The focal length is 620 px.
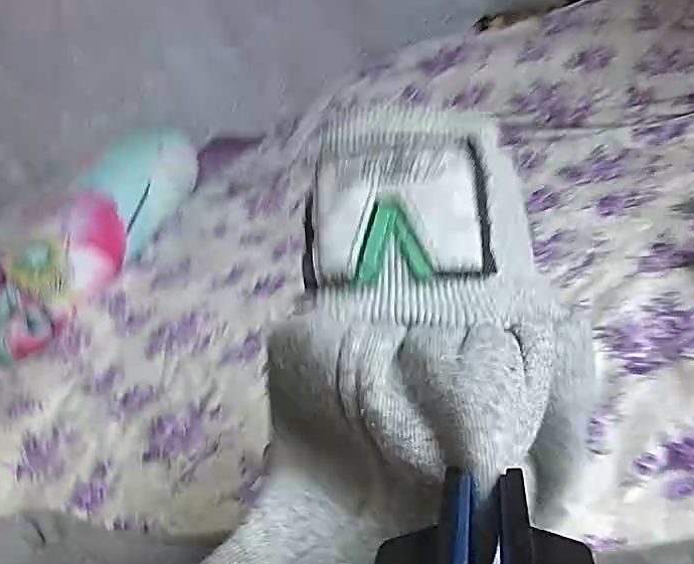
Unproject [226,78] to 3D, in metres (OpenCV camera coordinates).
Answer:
(-0.195, -0.311, 0.913)

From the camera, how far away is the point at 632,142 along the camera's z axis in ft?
1.814

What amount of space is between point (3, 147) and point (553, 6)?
0.947 meters

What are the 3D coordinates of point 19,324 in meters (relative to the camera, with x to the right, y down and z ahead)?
(-0.377, 0.039, 0.632)

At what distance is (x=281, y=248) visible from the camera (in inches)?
25.54

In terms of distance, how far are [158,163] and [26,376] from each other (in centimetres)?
40.5

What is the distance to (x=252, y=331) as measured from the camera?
493mm

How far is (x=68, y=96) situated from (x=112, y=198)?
0.322 metres

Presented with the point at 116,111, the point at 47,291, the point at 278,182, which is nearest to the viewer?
the point at 47,291

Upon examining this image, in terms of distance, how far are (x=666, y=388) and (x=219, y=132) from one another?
83.5 cm

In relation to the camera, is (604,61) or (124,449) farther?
(604,61)

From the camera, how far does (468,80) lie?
719mm

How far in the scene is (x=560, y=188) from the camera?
0.519 m

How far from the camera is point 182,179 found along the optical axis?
35.70 inches

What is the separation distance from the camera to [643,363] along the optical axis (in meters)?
0.291

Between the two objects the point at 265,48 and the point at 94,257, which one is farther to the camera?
the point at 265,48

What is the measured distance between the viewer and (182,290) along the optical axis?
0.639 m

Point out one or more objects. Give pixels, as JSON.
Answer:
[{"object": "grey pants", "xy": [439, 370]}]
